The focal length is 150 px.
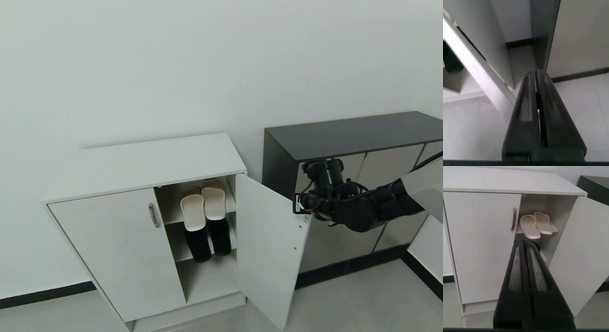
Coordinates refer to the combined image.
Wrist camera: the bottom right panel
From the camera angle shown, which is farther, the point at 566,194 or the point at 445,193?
the point at 566,194

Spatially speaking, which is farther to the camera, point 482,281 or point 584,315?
point 584,315

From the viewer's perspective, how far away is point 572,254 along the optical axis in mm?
642

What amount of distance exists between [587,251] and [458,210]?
46.6 cm

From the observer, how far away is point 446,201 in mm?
387

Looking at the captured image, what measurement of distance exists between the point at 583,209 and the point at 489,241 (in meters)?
0.34

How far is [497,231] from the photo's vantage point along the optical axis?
1.653 ft

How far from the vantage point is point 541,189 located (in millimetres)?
474

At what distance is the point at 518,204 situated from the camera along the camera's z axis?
46.6cm

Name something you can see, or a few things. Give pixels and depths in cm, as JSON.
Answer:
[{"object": "white slippers", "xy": [536, 224], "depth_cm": 65.8}]

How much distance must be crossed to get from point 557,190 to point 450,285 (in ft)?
2.71

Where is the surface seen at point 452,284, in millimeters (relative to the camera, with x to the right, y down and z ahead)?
(-473, 225, 922)

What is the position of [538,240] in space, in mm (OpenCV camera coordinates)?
(67, -50, 862)

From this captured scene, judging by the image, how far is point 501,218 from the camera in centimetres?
47.7

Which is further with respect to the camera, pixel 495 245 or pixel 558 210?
pixel 558 210

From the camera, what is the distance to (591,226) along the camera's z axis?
545mm

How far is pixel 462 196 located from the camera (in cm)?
39.5

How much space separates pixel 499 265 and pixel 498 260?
3.5 cm
